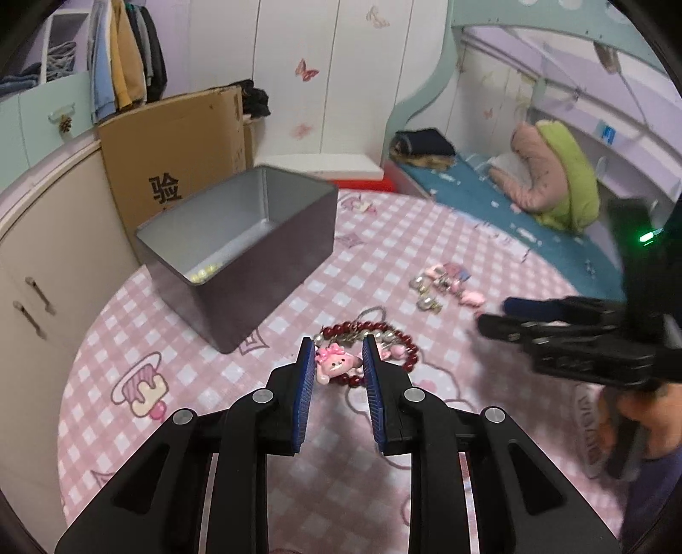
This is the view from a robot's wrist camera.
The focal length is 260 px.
In this picture, how far from the camera is the spot at (362, 143)? Reply in plain English. -> I'd say 1399 millimeters.
How far off is the spot at (199, 270) from whoever took this picture? Reply in plain English. -> Roughly 219 millimeters.
Compute the depth of the spot at (275, 142) in camera coordinates. Reply in plain English. -> About 1289 millimeters.
For this photo, is the spot at (326, 372) or the spot at (165, 337) closer to the camera? Reply in plain English. -> The nearer one is the spot at (326, 372).
